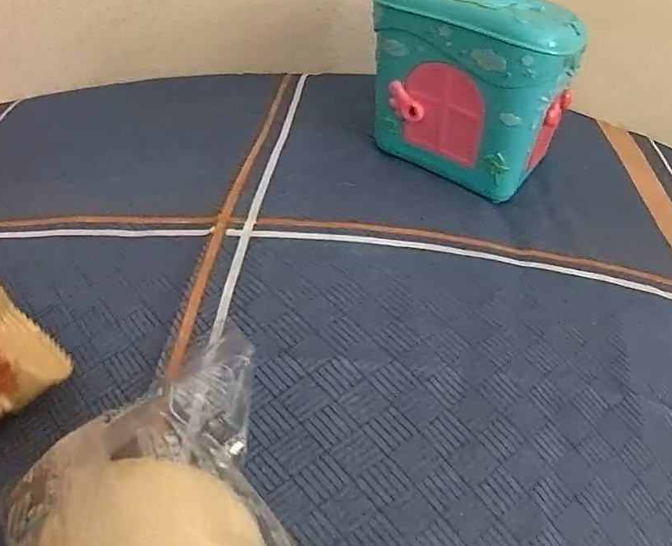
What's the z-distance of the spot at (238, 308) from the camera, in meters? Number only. 0.153
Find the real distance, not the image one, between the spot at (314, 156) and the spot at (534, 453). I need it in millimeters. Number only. 150
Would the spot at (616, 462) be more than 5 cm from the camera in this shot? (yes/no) Yes.
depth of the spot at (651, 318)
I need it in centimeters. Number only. 16.7
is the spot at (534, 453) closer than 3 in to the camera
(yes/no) No.
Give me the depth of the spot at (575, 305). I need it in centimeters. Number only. 16.6
